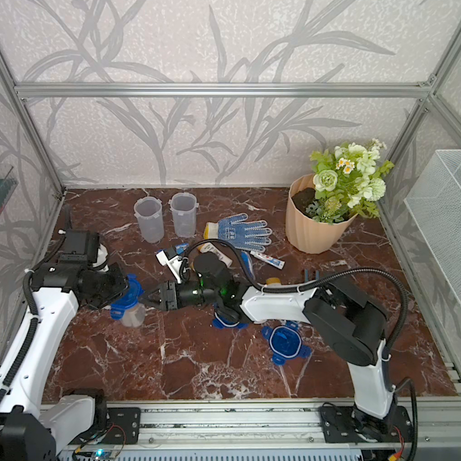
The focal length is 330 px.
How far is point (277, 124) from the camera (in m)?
1.083
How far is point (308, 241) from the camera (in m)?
0.983
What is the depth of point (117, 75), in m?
0.949
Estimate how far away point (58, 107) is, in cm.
102.3
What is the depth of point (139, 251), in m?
1.060
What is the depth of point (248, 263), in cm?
101.3
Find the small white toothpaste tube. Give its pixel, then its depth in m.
(280, 264), 1.017 m
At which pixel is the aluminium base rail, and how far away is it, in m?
(188, 433), 0.746 m
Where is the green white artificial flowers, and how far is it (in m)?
(350, 174), 0.858 m
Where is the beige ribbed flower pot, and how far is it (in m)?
(309, 235), 0.952 m
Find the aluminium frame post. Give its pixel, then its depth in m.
(1, 67), 0.885 m
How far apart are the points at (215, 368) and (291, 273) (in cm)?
35.4
